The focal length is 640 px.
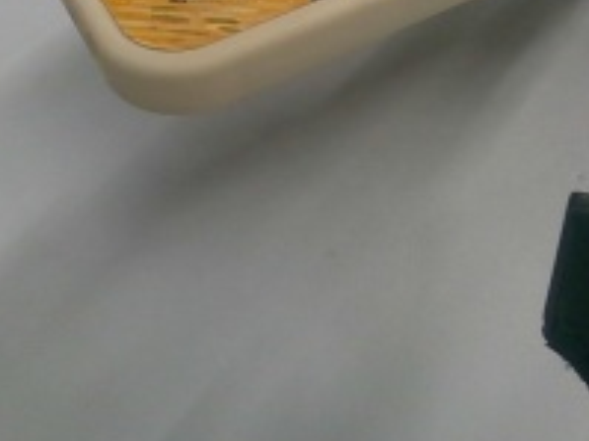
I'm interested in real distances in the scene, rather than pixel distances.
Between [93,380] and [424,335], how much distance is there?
0.079m

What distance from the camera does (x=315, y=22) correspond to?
0.106 m

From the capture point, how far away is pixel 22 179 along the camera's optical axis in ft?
0.578

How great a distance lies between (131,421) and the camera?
0.473 ft

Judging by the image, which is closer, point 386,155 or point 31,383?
point 31,383

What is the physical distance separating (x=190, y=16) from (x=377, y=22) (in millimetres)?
32

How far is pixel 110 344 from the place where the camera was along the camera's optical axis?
0.503ft

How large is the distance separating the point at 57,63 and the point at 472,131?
0.132 meters

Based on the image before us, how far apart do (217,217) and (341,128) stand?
0.048 meters

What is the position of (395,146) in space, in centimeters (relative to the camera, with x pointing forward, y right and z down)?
(19.2, 2.8, -2.2)

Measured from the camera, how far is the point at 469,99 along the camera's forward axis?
0.204 metres

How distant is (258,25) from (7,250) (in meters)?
0.102

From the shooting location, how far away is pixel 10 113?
18.9 centimetres

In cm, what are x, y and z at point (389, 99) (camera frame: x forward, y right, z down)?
(20.2, 2.8, -3.7)

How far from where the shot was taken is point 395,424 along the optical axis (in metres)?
0.150

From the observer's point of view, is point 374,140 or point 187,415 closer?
point 187,415

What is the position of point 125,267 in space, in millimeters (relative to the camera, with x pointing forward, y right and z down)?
(164, -44, 12)

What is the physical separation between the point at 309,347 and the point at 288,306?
0.011m

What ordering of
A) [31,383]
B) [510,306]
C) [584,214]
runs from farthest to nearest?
1. [510,306]
2. [31,383]
3. [584,214]

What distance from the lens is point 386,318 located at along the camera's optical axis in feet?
0.537

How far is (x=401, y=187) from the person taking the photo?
0.606 feet

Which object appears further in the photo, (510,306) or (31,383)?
(510,306)

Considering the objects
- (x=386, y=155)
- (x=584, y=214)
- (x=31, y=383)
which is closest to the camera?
(x=584, y=214)
